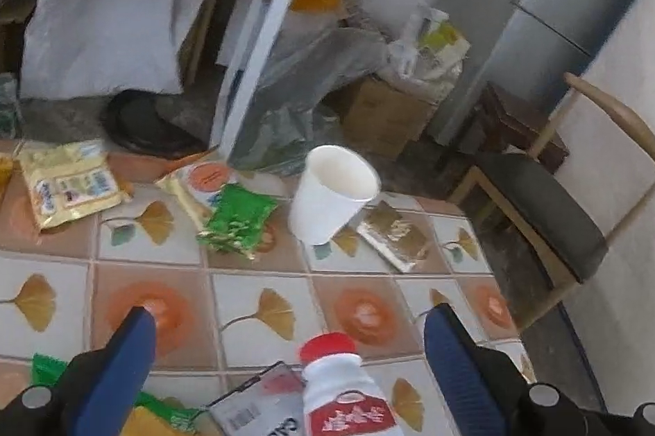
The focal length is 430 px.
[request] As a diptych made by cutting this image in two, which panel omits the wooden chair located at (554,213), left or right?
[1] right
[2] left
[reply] [2]
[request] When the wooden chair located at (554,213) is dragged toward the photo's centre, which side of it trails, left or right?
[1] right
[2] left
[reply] [1]
